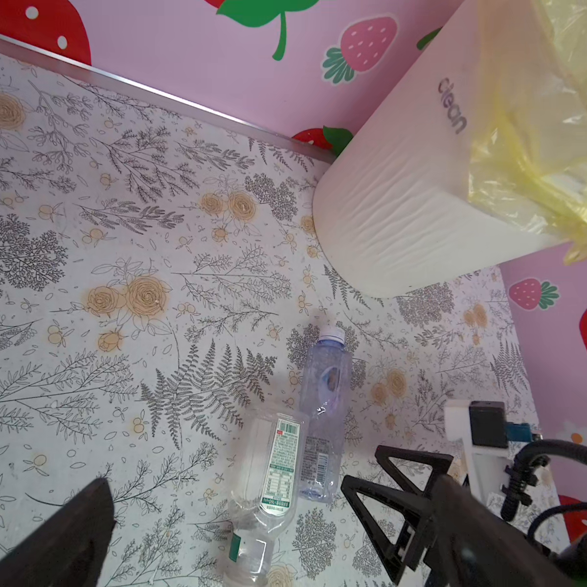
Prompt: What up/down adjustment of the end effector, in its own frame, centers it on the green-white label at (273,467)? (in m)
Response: Down 0.174m.

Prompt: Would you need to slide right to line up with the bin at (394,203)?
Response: Yep.

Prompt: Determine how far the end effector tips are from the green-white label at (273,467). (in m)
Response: 0.231m.

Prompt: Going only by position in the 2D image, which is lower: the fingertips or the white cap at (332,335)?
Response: The fingertips.

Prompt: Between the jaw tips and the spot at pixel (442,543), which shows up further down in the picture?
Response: The spot at pixel (442,543).

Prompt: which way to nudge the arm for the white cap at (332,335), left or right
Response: Right.

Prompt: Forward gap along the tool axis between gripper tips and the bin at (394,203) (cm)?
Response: 30.4cm.

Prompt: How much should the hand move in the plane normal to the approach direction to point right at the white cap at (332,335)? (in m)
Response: Right 0.073m, down 0.121m.

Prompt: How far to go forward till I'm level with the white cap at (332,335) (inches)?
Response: 11.2in.

